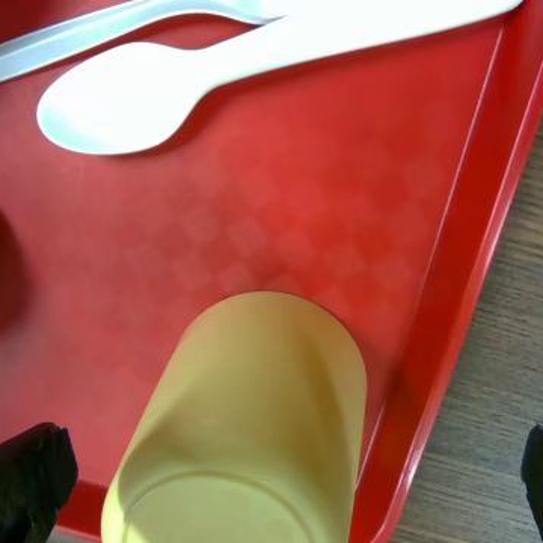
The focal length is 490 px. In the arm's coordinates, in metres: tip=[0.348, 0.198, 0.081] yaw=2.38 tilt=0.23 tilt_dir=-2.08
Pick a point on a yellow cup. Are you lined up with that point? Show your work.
Yellow cup: at (237, 472)
Going straight down, the gripper lands at: (305, 383)
Gap right in the image: about -0.012 m
Gap up in the image: about -0.007 m
Image right, in the arm's axes = (cos(yaw), sin(yaw)) = (cos(2.38), sin(2.38)) = (-0.724, 0.690)
Image up, in the arm's axes = (-sin(yaw), cos(yaw)) = (-0.690, -0.724)
Move = gap right * image right + gap up * image up = -0.012 * (-0.724, 0.690) + (-0.007) * (-0.690, -0.724) = (0.014, -0.003) m
Target = tip + move = (0.348, 0.198) + (0.014, -0.003) = (0.362, 0.195) m
Length of the move = sqrt(0.014^2 + (-0.003)^2) = 0.014 m
Lined up (within 0.02 m)? 0.014 < 0.02, so yes
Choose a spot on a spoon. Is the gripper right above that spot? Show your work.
Spoon: at (119, 103)
Going straight down, the gripper lands at: (305, 383)
Gap right in the image: about -0.064 m
Gap up in the image: about 0.074 m
Image right, in the arm's axes = (cos(yaw), sin(yaw)) = (cos(2.38), sin(2.38)) = (-0.724, 0.690)
Image up, in the arm's axes = (-sin(yaw), cos(yaw)) = (-0.690, -0.724)
Move = gap right * image right + gap up * image up = -0.064 * (-0.724, 0.690) + 0.074 * (-0.690, -0.724) = (-0.005, -0.098) m
Target = tip + move = (0.348, 0.198) + (-0.005, -0.098) = (0.343, 0.100) m
Length of the move = sqrt((-0.005)^2 + (-0.098)^2) = 0.098 m
Lined up (within 0.02 m)? 0.098 >= 0.02, so no
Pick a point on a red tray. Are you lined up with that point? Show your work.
Red tray: at (325, 190)
Going straight down, the gripper lands at: (305, 383)
Gap right in the image: about 0.004 m
Gap up in the image: about 0.045 m
Image right, in the arm's axes = (cos(yaw), sin(yaw)) = (cos(2.38), sin(2.38)) = (-0.724, 0.690)
Image up, in the arm's axes = (-sin(yaw), cos(yaw)) = (-0.690, -0.724)
Move = gap right * image right + gap up * image up = 0.004 * (-0.724, 0.690) + 0.045 * (-0.690, -0.724) = (-0.034, -0.030) m
Target = tip + move = (0.348, 0.198) + (-0.034, -0.030) = (0.314, 0.168) m
Length of the move = sqrt((-0.034)^2 + (-0.030)^2) = 0.045 m
Lined up (within 0.02 m)? 0.045 >= 0.02, so no
